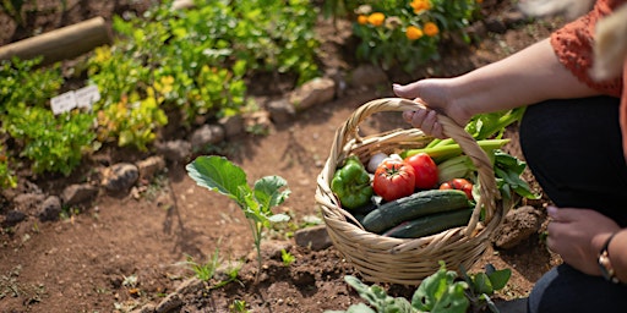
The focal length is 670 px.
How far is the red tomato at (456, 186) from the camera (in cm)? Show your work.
Opposite edges: (439, 186), (472, 197)
Actual size ≈ 13.6 cm
Size in pixels = √((472 − 439)² + (197 − 186)²) = 35 px
Distance from the camera = focal length × actual size / size in pixels = 670 × 13.6 / 35 = 260.3 cm
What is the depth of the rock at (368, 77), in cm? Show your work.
Opposite edges: (349, 77), (386, 75)
Actual size ≈ 22.8 cm
Size in pixels = √((386 − 349)² + (77 − 75)²) = 37 px
Distance from the camera = focal length × actual size / size in pixels = 670 × 22.8 / 37 = 412.9 cm
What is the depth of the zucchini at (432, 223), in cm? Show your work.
Opposite edges: (383, 235), (470, 214)
Actual size ≈ 32.9 cm
Size in pixels = √((470 − 383)² + (235 − 214)²) = 89 px
Distance from the camera = focal length × actual size / size in pixels = 670 × 32.9 / 89 = 247.7 cm
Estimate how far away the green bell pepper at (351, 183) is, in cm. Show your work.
Opposite edges: (340, 167), (365, 205)
Actual size ≈ 17.8 cm
Size in pixels = √((365 − 340)² + (205 − 167)²) = 45 px
Distance from the camera = focal length × actual size / size in pixels = 670 × 17.8 / 45 = 265.0 cm
